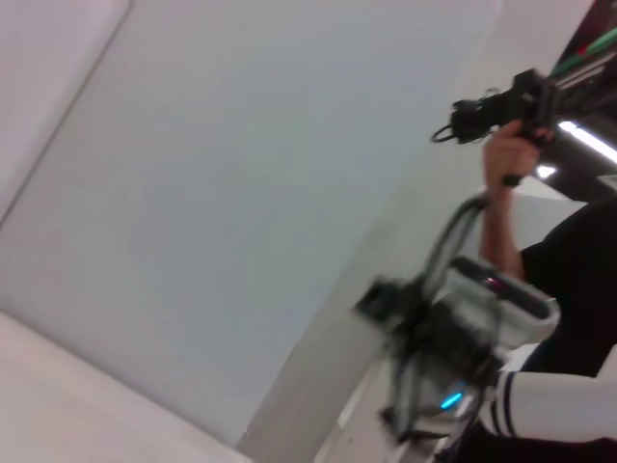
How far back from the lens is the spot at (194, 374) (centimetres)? 72.8 centimetres.
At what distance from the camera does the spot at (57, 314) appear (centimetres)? 72.3 centimetres.
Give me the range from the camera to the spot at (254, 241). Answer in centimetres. 72.1 centimetres.
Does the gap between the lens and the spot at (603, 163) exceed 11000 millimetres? Nope.
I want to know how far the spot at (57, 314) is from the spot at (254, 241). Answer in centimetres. 25.7 centimetres.
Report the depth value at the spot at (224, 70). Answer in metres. 0.716 metres.
